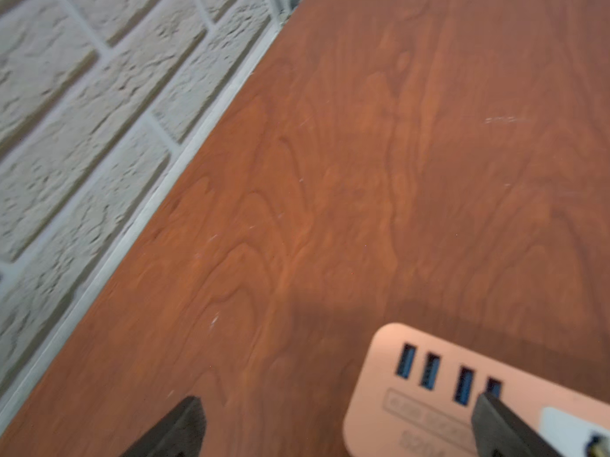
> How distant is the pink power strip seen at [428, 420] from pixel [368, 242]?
about 97 mm
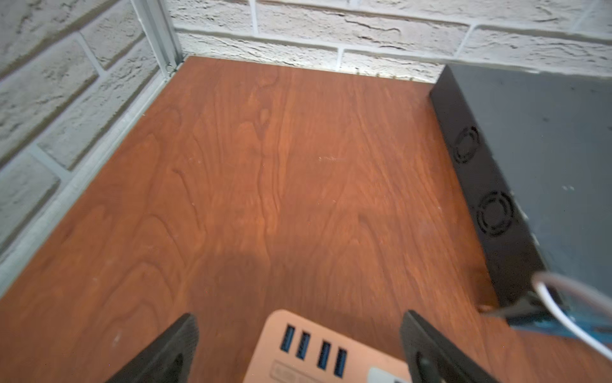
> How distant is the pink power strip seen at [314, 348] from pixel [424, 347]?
about 61 mm
